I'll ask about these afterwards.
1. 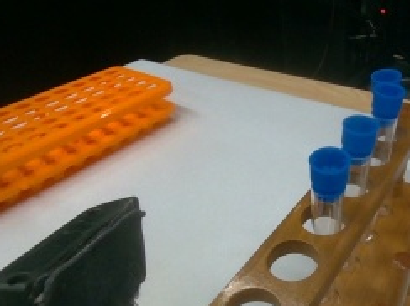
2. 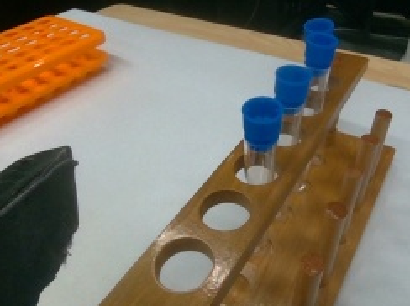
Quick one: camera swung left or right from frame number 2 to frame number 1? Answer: Left
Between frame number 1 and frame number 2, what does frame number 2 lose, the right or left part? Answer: Left
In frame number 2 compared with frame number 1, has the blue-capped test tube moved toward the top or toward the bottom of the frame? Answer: Toward the top
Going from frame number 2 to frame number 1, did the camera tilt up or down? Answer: Up
